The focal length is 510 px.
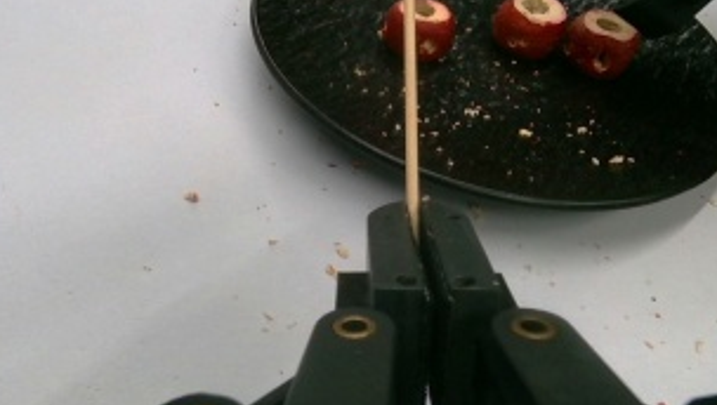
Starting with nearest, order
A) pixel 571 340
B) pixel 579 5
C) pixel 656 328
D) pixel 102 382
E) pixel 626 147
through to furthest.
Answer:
pixel 571 340, pixel 102 382, pixel 656 328, pixel 626 147, pixel 579 5

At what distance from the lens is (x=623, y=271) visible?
0.172 meters

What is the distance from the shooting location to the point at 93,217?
0.532 feet

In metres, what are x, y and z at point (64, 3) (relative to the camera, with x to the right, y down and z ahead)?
(-0.133, -0.090, 0.234)

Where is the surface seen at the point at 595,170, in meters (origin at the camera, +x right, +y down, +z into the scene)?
(0.083, -0.011, 0.179)

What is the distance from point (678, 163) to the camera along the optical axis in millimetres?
181

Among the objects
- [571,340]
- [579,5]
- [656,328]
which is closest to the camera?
[571,340]

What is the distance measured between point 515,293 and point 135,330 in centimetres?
11.4

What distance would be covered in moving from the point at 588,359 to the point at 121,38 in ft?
0.737

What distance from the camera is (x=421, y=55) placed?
0.216 metres

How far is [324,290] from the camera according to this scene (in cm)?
15.5

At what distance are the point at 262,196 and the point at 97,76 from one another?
91mm

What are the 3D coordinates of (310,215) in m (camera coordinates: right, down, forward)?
(-0.016, 0.004, 0.173)

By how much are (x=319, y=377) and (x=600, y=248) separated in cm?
14.7

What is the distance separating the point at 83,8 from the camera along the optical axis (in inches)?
9.16

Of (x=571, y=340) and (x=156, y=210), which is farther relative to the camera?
(x=156, y=210)

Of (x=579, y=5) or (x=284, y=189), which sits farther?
(x=579, y=5)

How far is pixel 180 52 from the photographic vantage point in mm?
220

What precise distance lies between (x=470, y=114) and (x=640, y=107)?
76 mm

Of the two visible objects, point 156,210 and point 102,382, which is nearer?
point 102,382

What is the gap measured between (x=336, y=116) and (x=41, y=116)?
0.109 m

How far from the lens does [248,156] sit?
186mm

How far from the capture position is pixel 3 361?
13.1 cm
